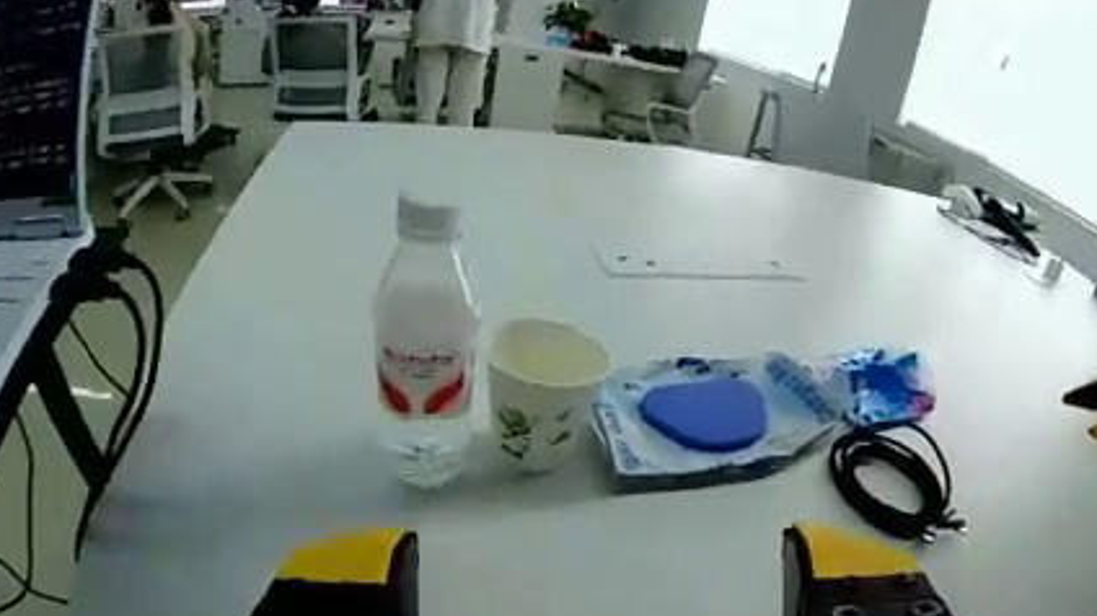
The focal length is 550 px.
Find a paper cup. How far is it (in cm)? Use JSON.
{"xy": [542, 392], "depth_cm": 29.4}
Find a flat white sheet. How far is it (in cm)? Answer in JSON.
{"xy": [699, 265], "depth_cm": 67.4}
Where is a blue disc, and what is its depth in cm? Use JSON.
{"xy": [705, 415], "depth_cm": 40.4}
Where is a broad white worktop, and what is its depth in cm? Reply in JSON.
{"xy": [611, 586], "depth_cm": 27.5}
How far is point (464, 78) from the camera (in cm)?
264.4
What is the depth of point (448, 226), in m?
0.239
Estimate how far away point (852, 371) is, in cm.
47.3
